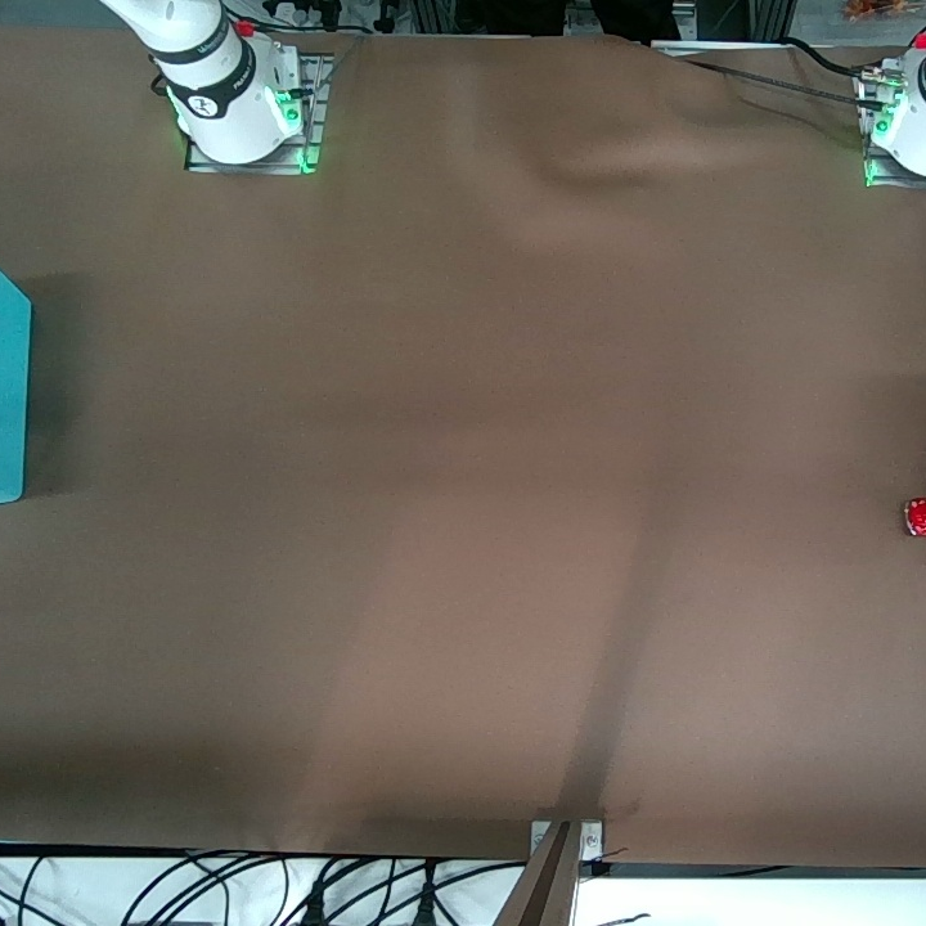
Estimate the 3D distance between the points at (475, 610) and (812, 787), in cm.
45.1
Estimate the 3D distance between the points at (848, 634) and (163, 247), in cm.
108.4
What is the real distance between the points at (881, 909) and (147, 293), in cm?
123.5
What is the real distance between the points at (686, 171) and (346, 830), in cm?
99.4
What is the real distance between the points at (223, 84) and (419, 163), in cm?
27.9
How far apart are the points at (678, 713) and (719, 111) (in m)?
0.87
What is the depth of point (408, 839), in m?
0.96
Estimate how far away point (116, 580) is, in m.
1.05
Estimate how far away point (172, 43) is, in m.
1.05
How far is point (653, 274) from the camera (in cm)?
119.5
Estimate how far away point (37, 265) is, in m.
1.20
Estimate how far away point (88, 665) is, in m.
1.02
